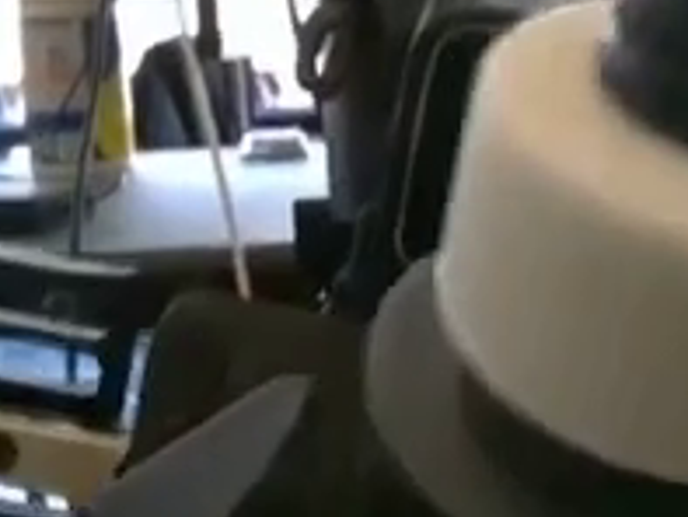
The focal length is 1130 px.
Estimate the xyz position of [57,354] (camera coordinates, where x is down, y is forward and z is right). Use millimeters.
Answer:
(14, 177, -43)

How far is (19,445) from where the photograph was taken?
17.0cm

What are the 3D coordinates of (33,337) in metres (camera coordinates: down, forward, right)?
(0.012, 0.176, -0.046)

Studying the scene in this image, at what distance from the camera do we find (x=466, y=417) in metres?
0.066

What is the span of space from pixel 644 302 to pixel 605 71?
1.3 cm

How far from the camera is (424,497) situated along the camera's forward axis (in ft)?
0.214

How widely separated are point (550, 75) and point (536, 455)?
0.021 m

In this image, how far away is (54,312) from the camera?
0.176 meters

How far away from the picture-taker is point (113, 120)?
116.6 cm

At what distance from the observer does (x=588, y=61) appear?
0.196 feet

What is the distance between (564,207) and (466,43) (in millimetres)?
198

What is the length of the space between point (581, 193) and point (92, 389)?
13.5 centimetres

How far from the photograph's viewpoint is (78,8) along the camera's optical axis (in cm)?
115.0

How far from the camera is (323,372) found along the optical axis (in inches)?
6.27

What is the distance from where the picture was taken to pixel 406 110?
0.849 feet

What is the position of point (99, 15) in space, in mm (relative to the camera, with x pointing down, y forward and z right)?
(-238, 1122, -236)
